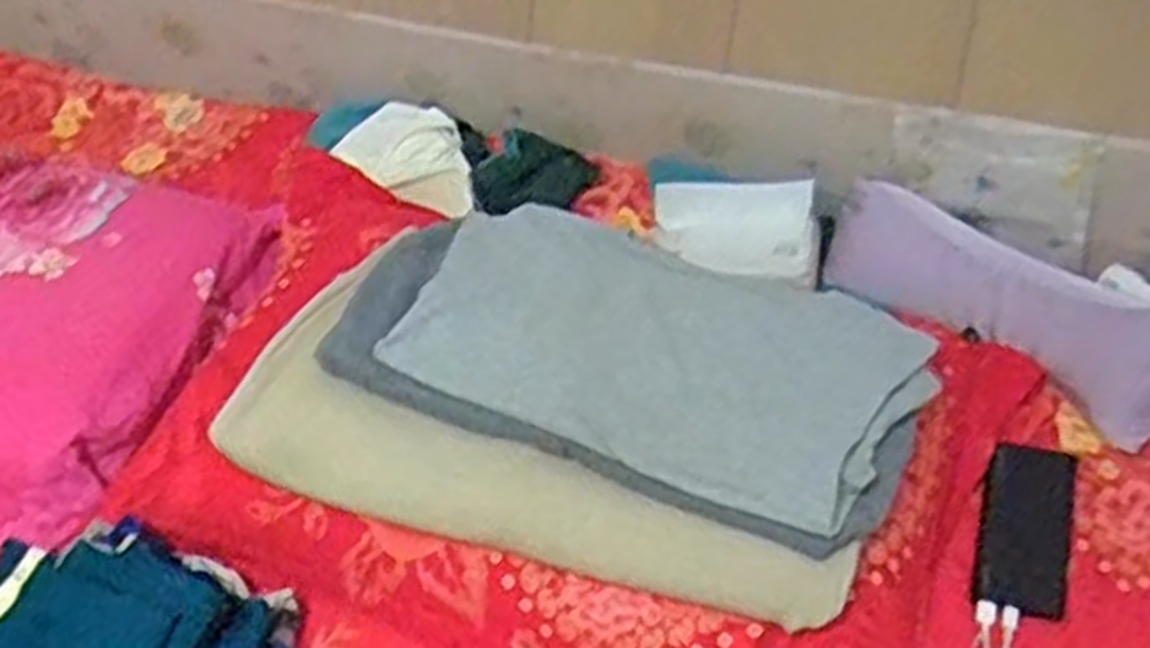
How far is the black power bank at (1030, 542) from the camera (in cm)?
97.0
